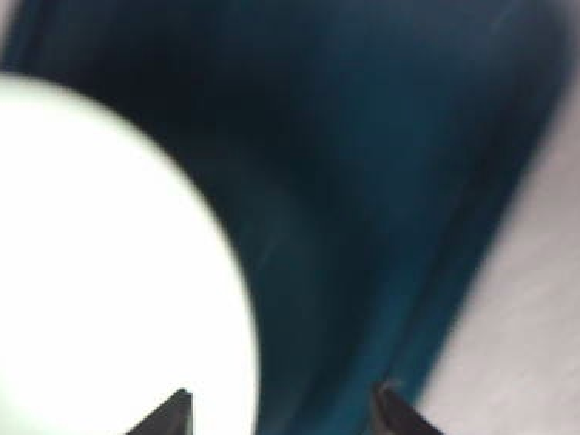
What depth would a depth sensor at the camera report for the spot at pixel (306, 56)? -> Close to 198 millimeters.
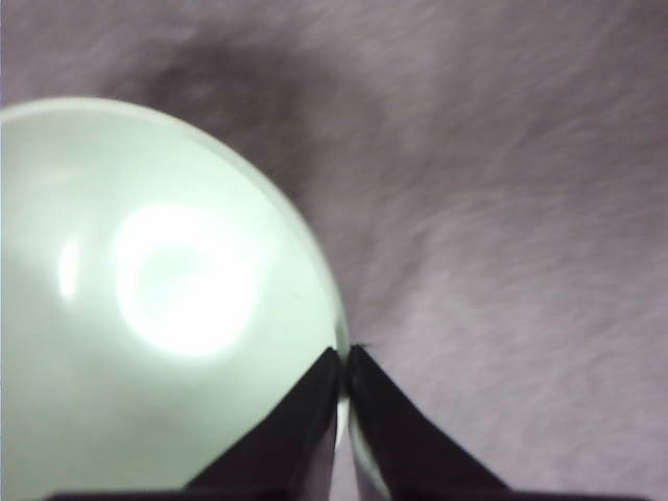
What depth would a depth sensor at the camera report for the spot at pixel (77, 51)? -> Close to 171 millimeters.
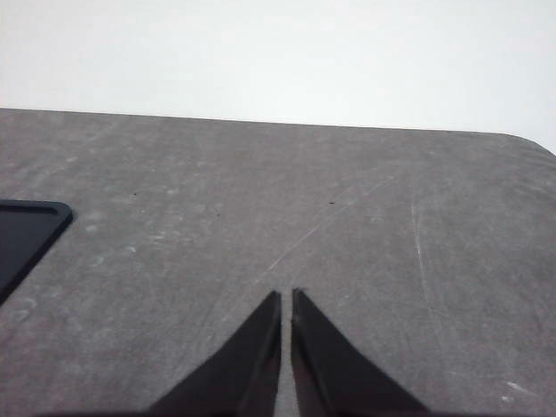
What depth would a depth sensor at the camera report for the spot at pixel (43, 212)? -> Close to 411 millimeters.
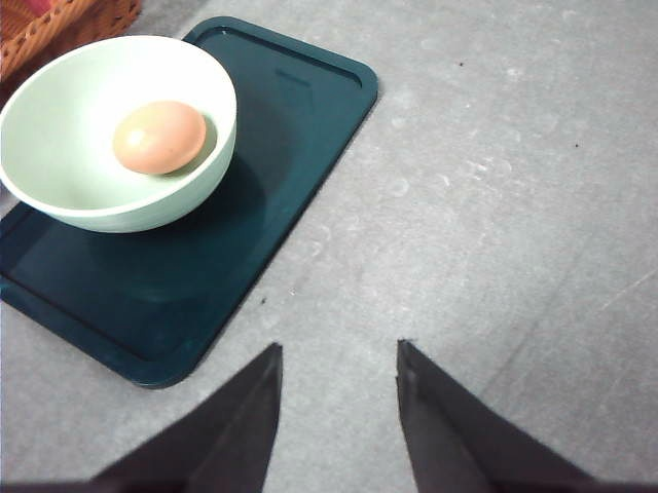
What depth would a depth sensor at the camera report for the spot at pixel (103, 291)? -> Close to 276 millimeters.
